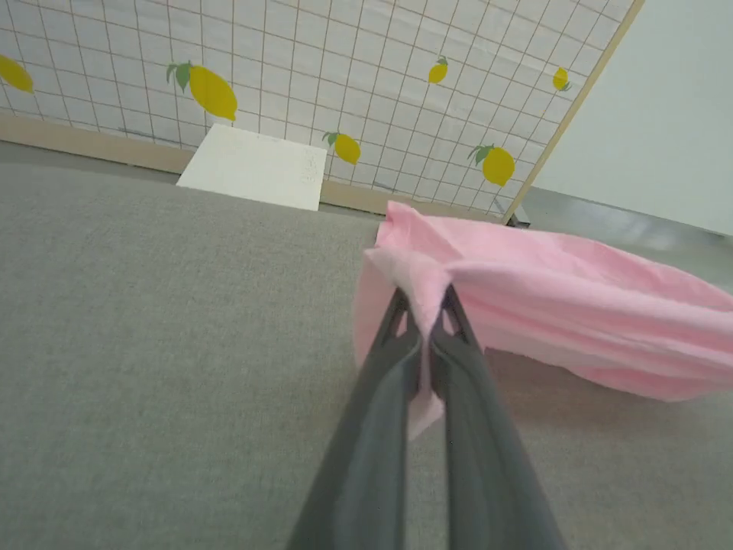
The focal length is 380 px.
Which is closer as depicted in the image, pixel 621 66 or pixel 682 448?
pixel 682 448

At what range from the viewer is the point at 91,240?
254 millimetres

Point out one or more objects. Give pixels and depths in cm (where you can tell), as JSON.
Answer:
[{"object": "pink cloth", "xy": [571, 305]}, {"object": "lemon-patterned grid panel", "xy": [266, 69], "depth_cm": 66.7}]

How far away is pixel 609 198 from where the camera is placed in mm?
1066

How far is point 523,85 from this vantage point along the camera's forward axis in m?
0.670

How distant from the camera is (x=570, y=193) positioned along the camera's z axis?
3.453ft

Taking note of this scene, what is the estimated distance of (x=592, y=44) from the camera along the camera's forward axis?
0.613 meters

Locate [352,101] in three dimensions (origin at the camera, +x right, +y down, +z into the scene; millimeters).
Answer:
(-27, -330, 704)

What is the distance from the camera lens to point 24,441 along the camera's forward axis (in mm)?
173

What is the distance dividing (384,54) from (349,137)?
172mm

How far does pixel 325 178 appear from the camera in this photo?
83.5 cm

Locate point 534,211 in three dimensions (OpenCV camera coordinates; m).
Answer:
(0.505, -0.192, 1.078)

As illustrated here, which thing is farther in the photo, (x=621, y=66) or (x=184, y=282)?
(x=621, y=66)

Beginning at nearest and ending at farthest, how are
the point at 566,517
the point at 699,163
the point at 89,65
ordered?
the point at 566,517, the point at 89,65, the point at 699,163

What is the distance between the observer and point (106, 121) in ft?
2.452

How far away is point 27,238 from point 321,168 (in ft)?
1.753

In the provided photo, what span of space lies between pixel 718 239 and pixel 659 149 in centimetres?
71.5

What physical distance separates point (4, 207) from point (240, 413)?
0.221 m
